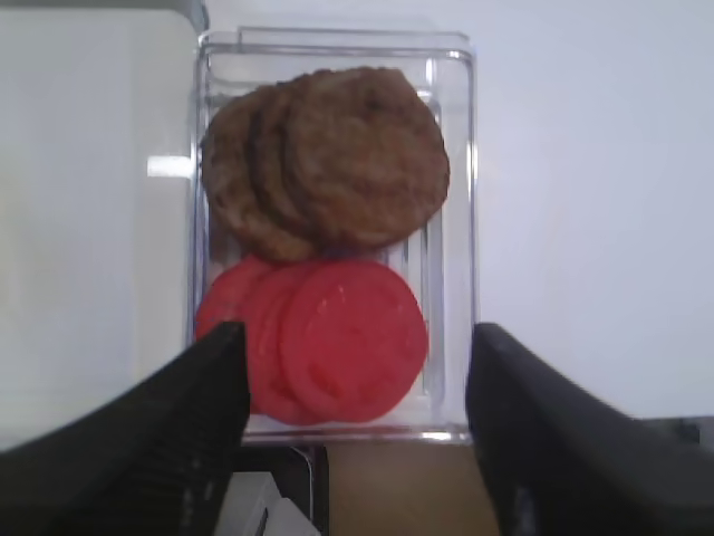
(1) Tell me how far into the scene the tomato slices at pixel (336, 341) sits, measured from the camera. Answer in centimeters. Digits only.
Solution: 26.5
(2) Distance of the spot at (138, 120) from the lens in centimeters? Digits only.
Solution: 29.9
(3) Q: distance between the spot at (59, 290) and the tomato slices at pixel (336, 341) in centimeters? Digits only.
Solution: 15.0
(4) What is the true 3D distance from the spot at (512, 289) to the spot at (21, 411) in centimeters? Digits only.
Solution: 26.3
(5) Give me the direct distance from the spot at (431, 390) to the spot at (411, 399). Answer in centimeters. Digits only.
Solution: 1.2
